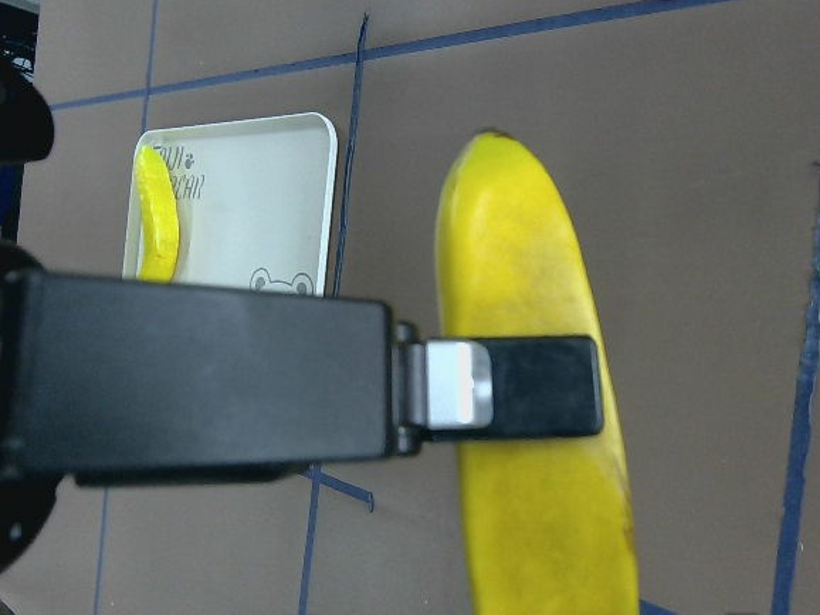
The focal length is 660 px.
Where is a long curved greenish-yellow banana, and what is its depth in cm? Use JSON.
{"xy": [152, 178], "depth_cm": 78.5}
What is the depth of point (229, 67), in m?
0.75
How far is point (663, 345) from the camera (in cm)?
42.6
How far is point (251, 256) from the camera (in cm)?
69.8
